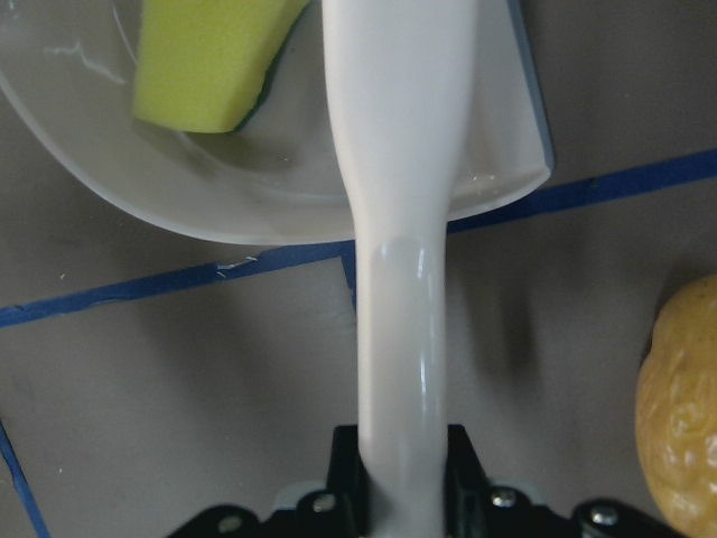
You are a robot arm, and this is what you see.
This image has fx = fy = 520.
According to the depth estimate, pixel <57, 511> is 31 cm from the camera.
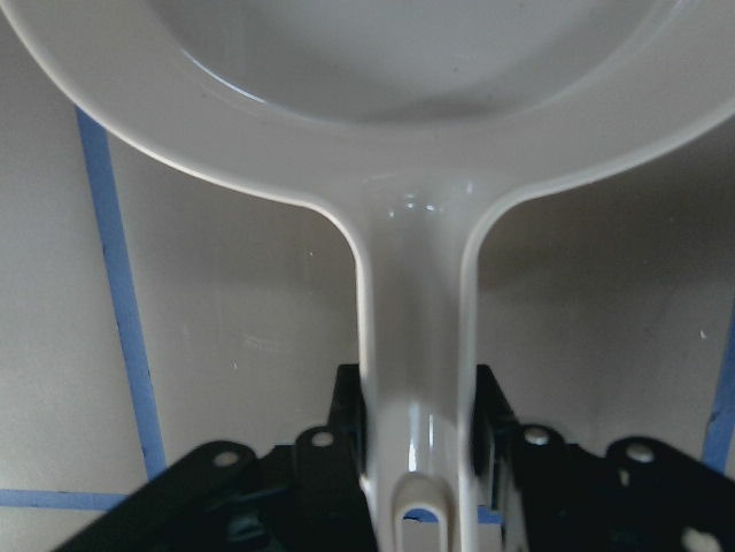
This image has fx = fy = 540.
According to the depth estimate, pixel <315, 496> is 9 cm from the camera.
